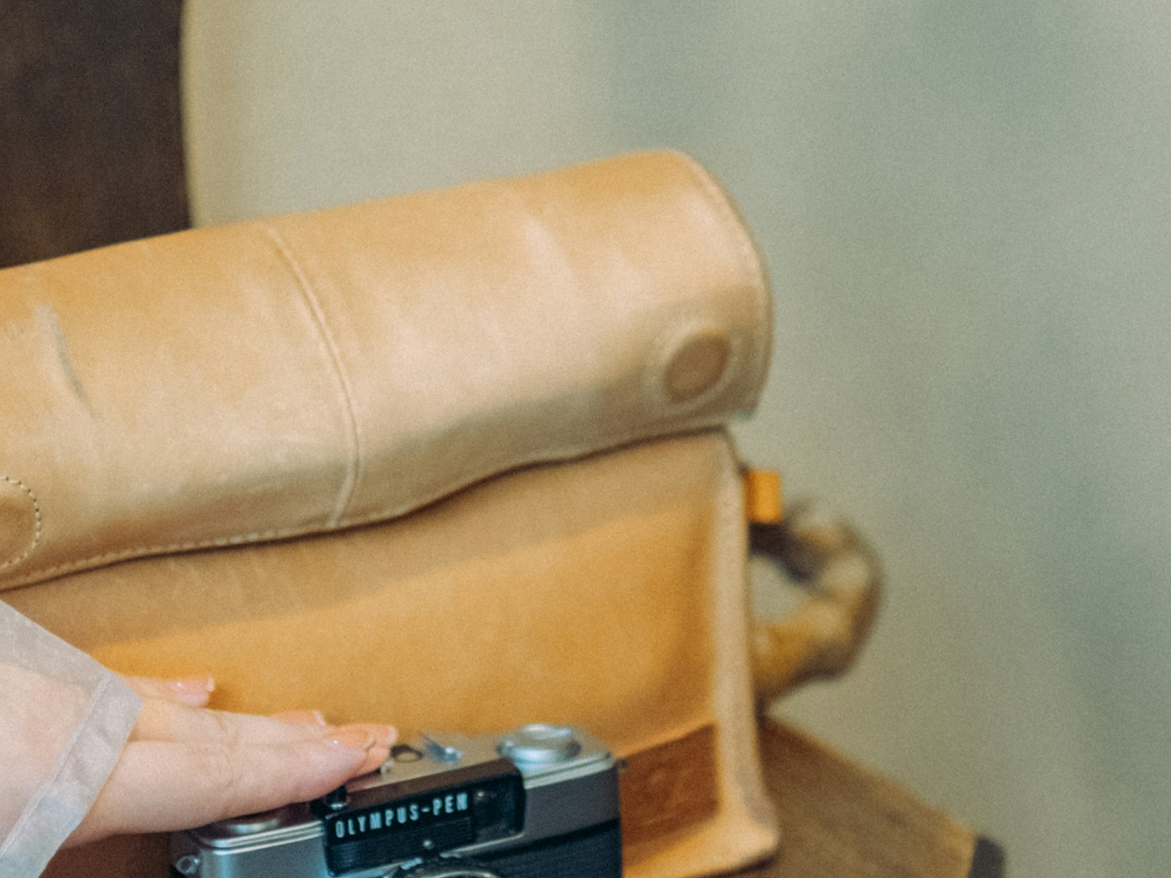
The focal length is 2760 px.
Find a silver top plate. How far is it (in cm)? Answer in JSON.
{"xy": [420, 755], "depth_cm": 64.3}
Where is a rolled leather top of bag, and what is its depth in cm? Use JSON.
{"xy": [280, 367], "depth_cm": 64.7}
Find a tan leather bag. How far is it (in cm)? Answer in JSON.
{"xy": [359, 489], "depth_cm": 65.7}
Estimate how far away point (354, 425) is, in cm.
65.0
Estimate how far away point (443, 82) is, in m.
0.851
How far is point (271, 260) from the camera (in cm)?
66.5
